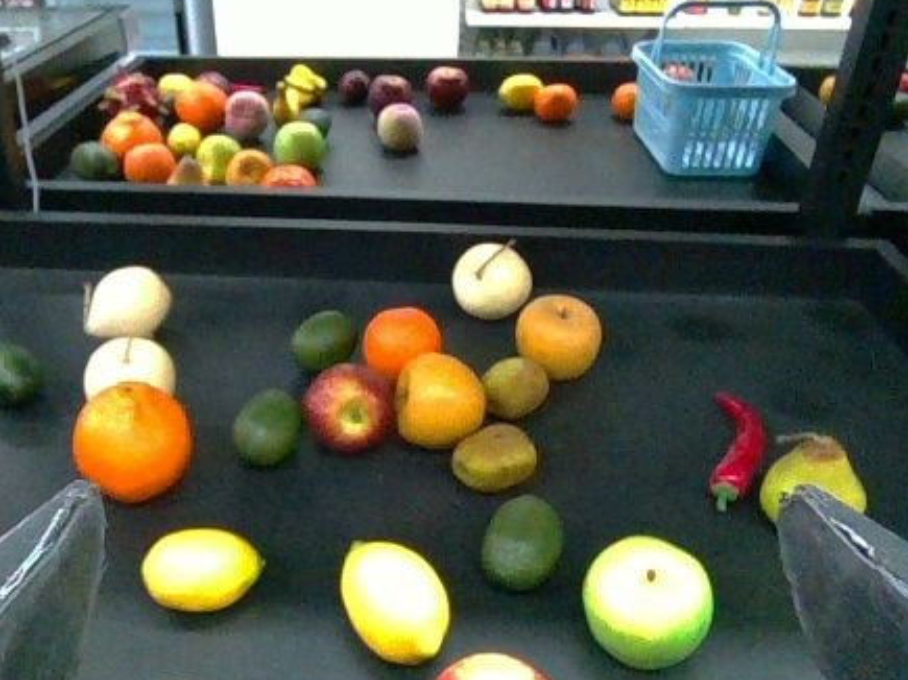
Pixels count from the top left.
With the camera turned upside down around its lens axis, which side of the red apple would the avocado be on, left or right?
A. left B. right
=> A. left
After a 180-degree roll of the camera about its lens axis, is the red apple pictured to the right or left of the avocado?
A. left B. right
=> B. right
